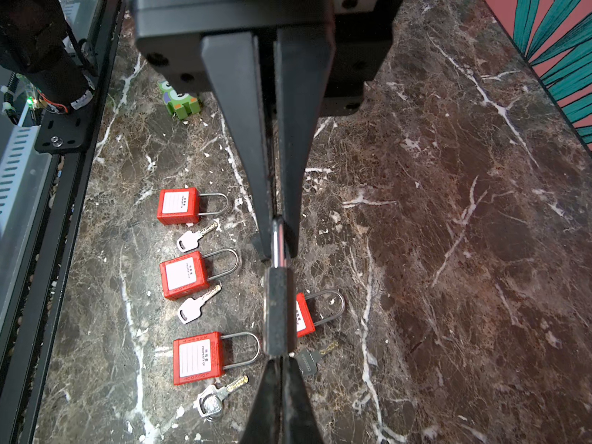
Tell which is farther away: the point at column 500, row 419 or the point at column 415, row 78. the point at column 415, row 78
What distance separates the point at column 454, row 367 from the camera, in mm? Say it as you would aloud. two hundred sixty-seven millimetres
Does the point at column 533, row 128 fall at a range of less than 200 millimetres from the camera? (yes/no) no
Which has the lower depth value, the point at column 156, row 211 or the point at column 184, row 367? the point at column 184, row 367
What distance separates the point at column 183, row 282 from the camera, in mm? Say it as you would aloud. two hundred sixty-five millimetres
